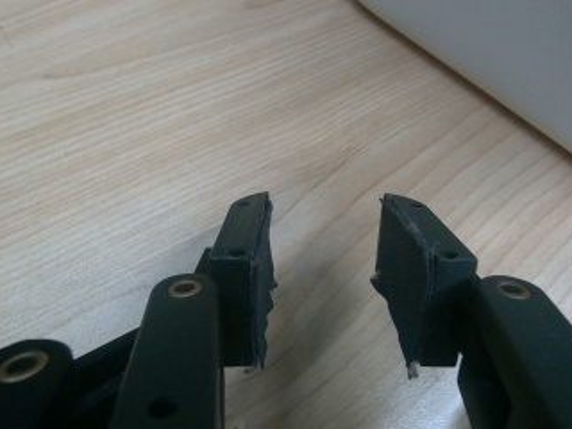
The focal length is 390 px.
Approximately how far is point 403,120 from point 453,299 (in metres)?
0.094

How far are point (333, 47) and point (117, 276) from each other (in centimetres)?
12.6

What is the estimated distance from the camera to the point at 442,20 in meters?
0.147

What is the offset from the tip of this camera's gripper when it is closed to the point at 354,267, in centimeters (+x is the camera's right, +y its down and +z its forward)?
(1.1, 0.9, 0.9)

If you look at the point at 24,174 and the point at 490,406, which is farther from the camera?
the point at 24,174

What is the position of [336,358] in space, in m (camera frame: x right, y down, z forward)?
(0.015, 0.041, 0.110)

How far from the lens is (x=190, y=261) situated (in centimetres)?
12.2

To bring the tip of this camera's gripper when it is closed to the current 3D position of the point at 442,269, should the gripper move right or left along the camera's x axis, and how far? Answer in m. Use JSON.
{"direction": "right", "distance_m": 0.019}

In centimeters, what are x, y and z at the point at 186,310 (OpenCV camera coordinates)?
(-1.7, 1.6, 6.6)

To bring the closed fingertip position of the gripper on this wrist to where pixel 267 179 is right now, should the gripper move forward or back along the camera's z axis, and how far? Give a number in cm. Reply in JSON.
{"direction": "forward", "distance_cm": 2.3}

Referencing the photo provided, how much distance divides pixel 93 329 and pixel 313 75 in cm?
12.2

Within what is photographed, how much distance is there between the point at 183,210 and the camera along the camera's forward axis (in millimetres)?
130

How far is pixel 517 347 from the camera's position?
2.22 inches

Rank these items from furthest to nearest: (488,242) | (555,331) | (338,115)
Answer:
1. (338,115)
2. (488,242)
3. (555,331)

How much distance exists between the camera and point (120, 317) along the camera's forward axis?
0.113m

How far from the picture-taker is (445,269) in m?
0.072

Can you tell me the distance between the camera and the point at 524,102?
143 mm

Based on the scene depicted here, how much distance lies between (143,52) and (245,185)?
0.255ft

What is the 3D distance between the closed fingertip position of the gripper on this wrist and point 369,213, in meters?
0.027

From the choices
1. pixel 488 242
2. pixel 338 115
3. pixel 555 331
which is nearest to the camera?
pixel 555 331

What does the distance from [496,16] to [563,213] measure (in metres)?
0.072

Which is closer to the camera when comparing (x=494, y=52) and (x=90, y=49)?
(x=494, y=52)

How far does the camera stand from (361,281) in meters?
0.121

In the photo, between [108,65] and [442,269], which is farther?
[108,65]

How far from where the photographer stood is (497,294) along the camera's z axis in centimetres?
6.8

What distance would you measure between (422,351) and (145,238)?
89mm

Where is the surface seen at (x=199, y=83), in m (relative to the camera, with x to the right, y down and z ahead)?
(-0.035, -0.053, 0.155)
